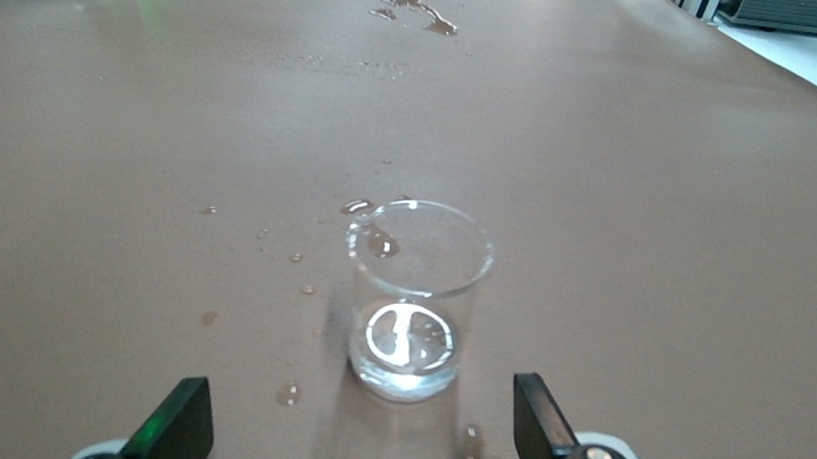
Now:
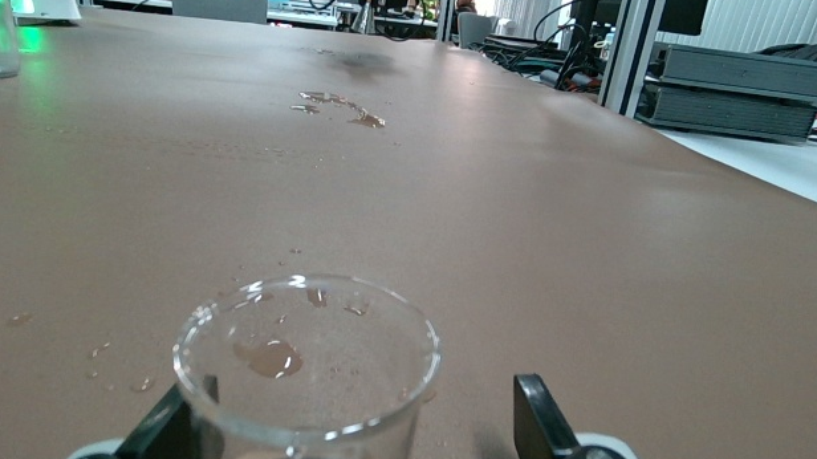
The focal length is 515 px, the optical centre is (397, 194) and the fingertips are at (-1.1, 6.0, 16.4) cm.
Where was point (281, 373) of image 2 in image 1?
[385, 254]
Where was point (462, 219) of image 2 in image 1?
[523, 135]
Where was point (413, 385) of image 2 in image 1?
[475, 272]
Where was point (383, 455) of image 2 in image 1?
[456, 309]
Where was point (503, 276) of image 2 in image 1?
[554, 190]
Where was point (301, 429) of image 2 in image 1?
[405, 288]
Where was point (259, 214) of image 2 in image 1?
[354, 127]
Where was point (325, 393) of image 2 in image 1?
[416, 270]
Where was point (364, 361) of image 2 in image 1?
[442, 253]
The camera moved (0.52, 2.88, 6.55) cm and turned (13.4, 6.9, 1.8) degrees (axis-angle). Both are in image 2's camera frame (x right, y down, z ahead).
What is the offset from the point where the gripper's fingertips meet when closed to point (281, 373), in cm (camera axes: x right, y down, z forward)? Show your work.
Match in image 1: (385, 254)
Lens distortion: small
Corrected for the turn = (385, 254) rotated by (-13.4, -6.9, -1.8) degrees = (324, 385)
Shift in x = 324 - 281 = 43 px
Pixels from centre = 324 - 397 = -73 px
Depth = (focal length · move right - pixels from centre · move ahead) / shift = (515 · 0.52 - (-73) · 6.55) / 43 = (267.8 - (-478.15)) / 43 = 745.95 / 43 = 17.3 cm
Right of the camera = (x - centre x) · depth / focal length = (281 - 397) · 17.3 / 515 = -3.9 cm
Down from the camera = (y - centre y) · depth / focal length = (373 - 194) · 17.3 / 515 = 6.0 cm
Offset = (right, down, depth) - fingertips = (-3.9, 6.0, 17.3) - (-1.1, 6.0, 16.4) = (-2.8, 0.0, 0.9) cm
Between the fingers? maybe
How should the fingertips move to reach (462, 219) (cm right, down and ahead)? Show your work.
Match in image 1: (523, 135)
Lens distortion: small
Corrected for the turn = (523, 135) rotated by (-13.4, -6.9, -1.8) degrees = (459, 253)
Shift in y = 253 - 219 = 34 px
Pixels from centre = 253 - 194 = 59 px
Depth = (focal length · move down - pixels from centre · move ahead) / shift = (515 · 2.88 - 59 · 6.55) / 34 = (1483.2 - 386.45) / 34 = 1096.75 / 34 = 32.3 cm
Right of the camera = (x - centre x) · depth / focal length = (462 - 397) · 32.3 / 515 = 4.1 cm
Down from the camera = (y - centre y) · depth / focal length = (219 - 194) · 32.3 / 515 = 1.6 cm
Offset = (right, down, depth) - fingertips = (4.1, 1.6, 32.3) - (-1.1, 6.0, 16.4) = (5.2, -4.4, 15.9) cm
Between the fingers? no
